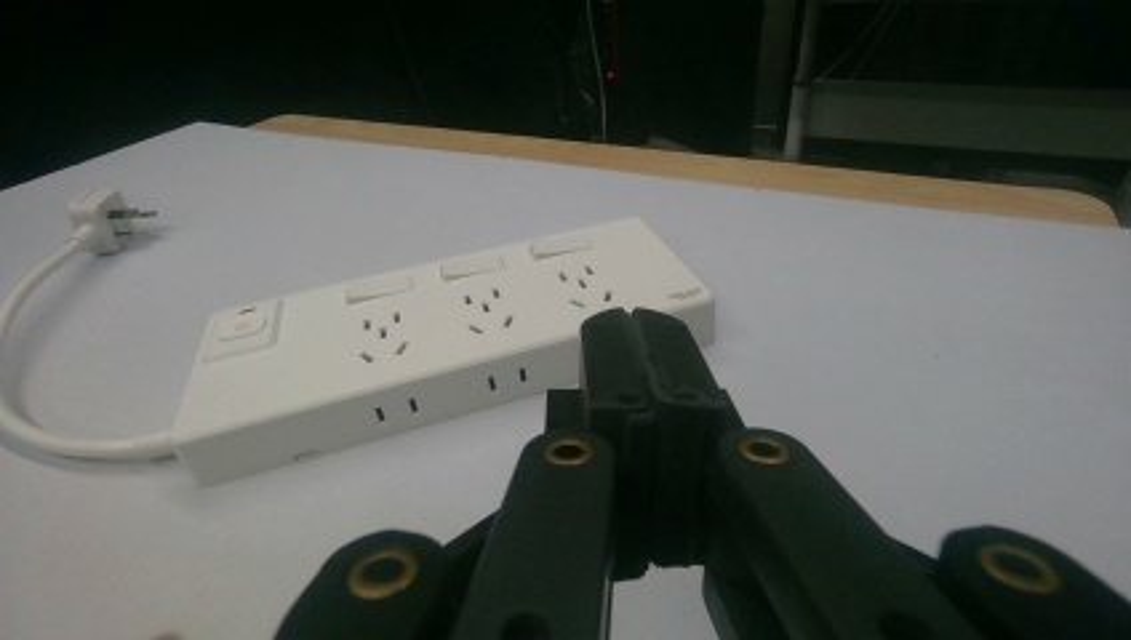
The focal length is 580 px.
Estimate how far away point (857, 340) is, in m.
0.253
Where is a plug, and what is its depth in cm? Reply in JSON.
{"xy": [100, 209], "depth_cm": 36.8}
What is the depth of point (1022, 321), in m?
0.256
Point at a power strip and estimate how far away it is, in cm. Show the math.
Location: (441, 342)
Edges: (181, 408), (684, 267)
Size in the image = sqrt((684 - 181)^2 + (408 - 267)^2) = 522 px
Physical size: about 21.2 cm
Depth = focal length * physical size / size in the image = 580 * 21.2 / 522 = 23.6 cm
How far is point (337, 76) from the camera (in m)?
1.366
